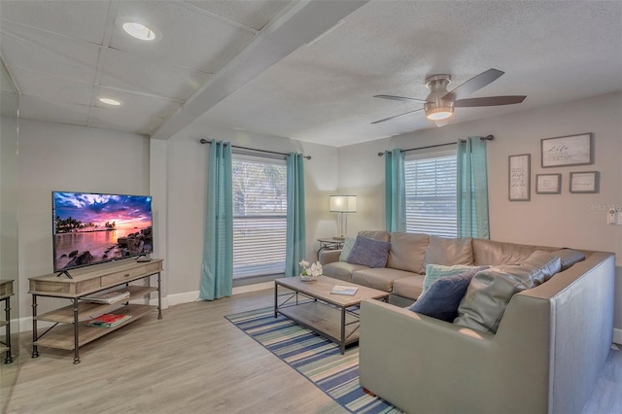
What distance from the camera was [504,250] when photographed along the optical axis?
11.2 ft

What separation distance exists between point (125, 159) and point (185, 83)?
2.00 metres

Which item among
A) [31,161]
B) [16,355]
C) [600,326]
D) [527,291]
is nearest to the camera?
[527,291]

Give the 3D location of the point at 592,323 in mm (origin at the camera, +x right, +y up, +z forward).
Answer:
(1848, -763, 2031)

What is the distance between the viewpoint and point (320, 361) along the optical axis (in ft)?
8.73

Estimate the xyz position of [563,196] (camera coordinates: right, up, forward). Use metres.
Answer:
(2.70, 0.11, 3.31)

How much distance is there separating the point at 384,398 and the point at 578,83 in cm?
315

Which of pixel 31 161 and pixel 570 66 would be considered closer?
pixel 570 66

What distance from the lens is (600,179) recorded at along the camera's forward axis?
10.1 feet

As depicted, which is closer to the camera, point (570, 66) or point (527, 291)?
point (527, 291)

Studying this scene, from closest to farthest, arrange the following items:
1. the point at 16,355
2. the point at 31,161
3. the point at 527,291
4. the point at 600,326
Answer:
the point at 527,291 < the point at 600,326 < the point at 16,355 < the point at 31,161

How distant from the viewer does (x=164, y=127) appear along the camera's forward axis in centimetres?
353

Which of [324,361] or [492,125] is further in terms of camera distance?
[492,125]

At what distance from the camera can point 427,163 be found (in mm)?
4609

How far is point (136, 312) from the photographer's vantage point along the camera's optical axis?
3.44 meters

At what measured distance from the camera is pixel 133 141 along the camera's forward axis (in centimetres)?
401

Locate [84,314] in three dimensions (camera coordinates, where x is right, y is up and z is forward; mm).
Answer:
(-2102, -995, 2865)

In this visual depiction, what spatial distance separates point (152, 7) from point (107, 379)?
2.60 meters

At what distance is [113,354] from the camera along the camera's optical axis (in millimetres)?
2781

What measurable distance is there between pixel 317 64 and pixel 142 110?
1.92 meters

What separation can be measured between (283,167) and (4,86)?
3.40m

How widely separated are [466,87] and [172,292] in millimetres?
4081

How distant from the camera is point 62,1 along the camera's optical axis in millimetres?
1557
